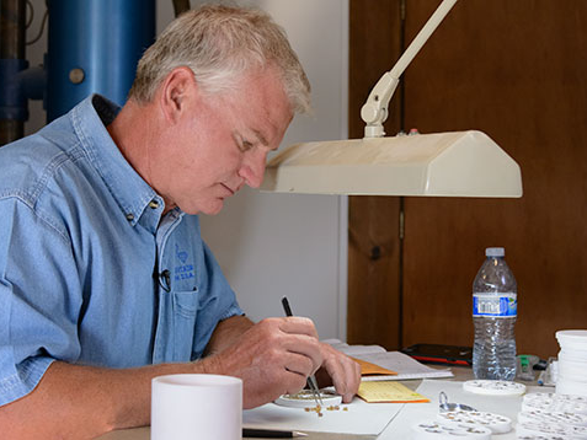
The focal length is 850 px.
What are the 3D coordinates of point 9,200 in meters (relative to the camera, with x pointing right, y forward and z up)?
(-0.39, 1.15, 0.03)

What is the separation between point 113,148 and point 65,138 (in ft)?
0.26

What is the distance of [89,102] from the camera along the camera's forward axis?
1435mm

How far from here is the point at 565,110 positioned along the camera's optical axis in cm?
280

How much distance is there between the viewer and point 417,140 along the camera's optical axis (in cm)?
125

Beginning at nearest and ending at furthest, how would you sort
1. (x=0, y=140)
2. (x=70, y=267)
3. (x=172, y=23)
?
(x=70, y=267) → (x=172, y=23) → (x=0, y=140)

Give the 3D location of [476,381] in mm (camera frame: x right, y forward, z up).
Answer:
(326, 1533, -288)

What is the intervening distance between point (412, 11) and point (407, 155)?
191 cm

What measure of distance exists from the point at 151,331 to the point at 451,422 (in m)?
0.53

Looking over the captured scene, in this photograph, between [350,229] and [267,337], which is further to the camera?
[350,229]

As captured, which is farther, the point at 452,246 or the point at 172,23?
the point at 452,246

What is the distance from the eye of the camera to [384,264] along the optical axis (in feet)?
9.83

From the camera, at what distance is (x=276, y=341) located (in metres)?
1.28

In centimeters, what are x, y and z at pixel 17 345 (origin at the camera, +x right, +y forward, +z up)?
(-35, 107, -16)

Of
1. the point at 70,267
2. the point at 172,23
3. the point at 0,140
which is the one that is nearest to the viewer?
the point at 70,267

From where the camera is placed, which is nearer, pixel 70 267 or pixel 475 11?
pixel 70 267

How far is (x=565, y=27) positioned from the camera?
2.79m

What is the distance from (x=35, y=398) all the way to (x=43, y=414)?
0.08 feet

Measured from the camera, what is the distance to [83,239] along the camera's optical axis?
4.05 feet

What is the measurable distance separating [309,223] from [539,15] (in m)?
1.03

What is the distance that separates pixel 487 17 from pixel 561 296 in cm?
96

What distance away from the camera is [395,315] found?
302cm

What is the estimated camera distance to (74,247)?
3.99 feet
